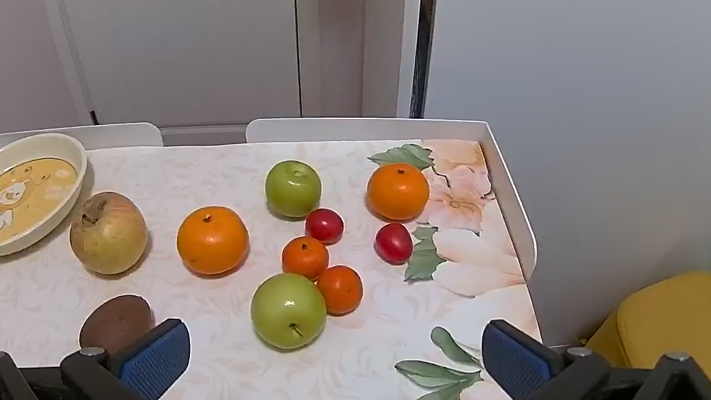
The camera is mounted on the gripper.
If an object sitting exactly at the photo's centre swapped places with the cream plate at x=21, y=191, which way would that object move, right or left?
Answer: left
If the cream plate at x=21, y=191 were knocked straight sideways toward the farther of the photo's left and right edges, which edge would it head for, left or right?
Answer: right
